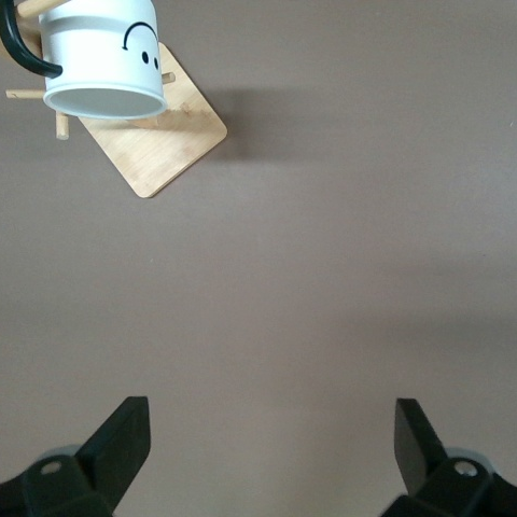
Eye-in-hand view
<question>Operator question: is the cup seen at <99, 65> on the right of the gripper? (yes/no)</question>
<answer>No</answer>
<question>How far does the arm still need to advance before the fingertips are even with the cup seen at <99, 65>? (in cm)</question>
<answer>16.1 cm</answer>
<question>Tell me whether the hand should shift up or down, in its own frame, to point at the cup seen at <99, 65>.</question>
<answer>Up</answer>
